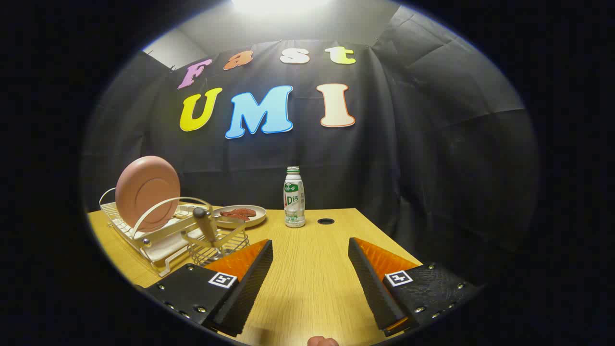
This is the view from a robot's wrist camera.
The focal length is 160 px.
> Let me know the depth of the bottle at pixel x=294, y=196. Give it in meters. Leave out the unit.
0.426
> In this picture, how far from the camera is the spot at x=217, y=204? Give it in meters. Leave out the unit.
0.663
> Can you tell if the wooden table at pixel x=312, y=289 is more than 0.3 m away from the camera? Answer yes or no.
No
